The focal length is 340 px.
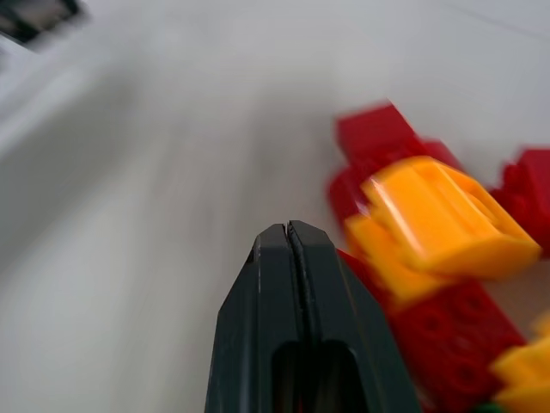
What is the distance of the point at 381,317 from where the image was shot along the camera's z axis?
6.2cm

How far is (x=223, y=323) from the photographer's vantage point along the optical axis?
0.063m

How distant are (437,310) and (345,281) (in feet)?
0.159

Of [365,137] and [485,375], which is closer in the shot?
[485,375]

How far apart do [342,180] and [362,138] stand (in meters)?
0.021

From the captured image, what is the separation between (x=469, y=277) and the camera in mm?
102

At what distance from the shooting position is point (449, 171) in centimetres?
10.8

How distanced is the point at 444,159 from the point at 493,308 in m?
0.057

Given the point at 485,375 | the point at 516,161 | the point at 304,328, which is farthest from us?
the point at 516,161

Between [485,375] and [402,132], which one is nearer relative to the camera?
[485,375]

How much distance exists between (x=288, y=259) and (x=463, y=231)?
5.4 centimetres

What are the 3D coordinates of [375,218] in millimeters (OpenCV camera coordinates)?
(34, 4, 111)

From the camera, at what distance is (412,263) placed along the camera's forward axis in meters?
0.096

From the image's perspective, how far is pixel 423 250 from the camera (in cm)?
9.4

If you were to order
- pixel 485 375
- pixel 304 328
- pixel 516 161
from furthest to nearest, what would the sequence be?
pixel 516 161
pixel 485 375
pixel 304 328

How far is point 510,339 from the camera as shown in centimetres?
8.9

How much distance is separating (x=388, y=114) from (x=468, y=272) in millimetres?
73

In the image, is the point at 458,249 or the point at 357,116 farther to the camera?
the point at 357,116

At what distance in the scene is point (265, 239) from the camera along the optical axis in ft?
0.259

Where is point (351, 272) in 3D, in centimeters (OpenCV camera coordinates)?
(1.7, 1.4, 7.2)

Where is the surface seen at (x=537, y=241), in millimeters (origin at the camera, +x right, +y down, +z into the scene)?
(90, 12, 113)

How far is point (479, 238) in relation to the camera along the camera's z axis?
0.091 metres
